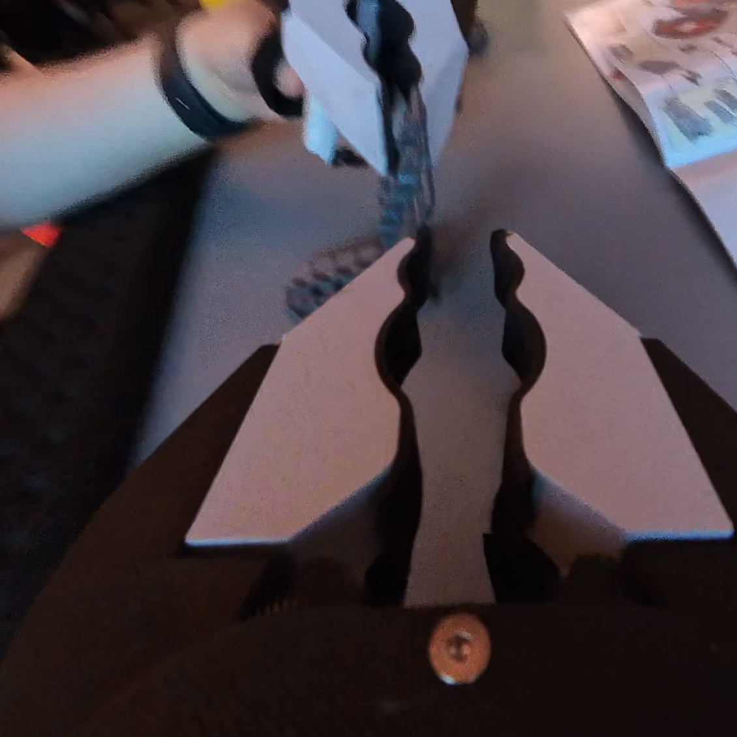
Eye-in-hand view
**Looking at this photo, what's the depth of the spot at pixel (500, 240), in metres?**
0.121 m

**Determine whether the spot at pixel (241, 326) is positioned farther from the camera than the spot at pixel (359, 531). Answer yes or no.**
yes

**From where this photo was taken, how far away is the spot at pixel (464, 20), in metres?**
0.177 m

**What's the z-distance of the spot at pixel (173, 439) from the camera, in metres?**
0.086 m

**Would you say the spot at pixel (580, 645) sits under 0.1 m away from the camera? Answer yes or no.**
yes

